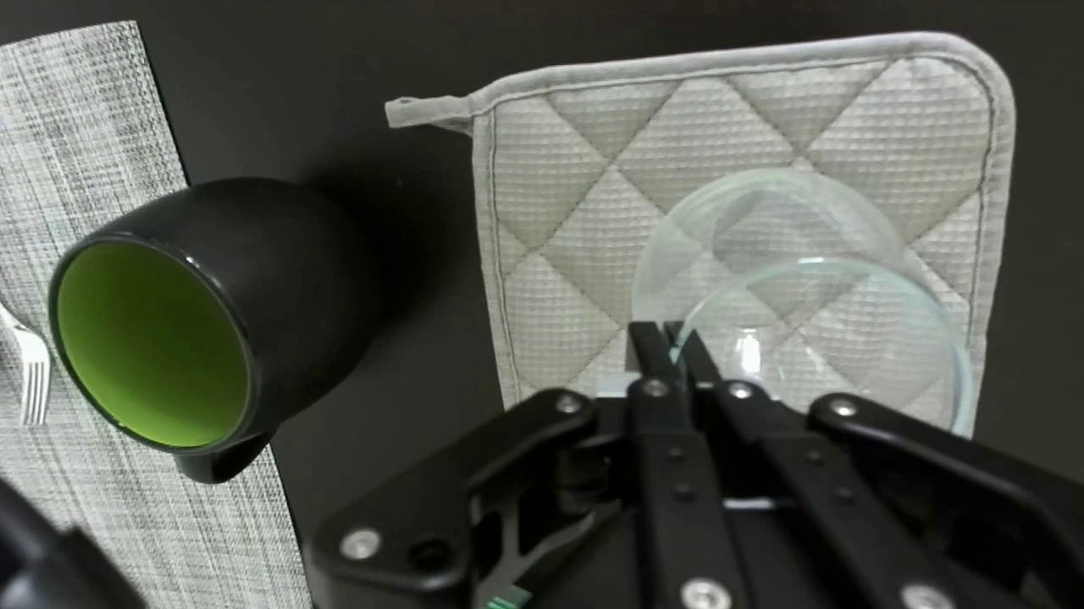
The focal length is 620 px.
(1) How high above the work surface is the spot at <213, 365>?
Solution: 7.1 cm.
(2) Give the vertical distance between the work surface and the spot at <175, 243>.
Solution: 10.0 cm.
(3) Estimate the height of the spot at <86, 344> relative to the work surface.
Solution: 10.1 cm.
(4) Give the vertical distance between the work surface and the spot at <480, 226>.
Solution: 0.0 cm.
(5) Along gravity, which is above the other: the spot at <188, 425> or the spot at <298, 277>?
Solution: The spot at <188, 425>.
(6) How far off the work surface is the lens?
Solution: 26.9 cm.
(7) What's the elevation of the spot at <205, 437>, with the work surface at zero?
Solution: 10.4 cm.
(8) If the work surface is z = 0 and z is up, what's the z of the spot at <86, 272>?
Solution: 10.0 cm.
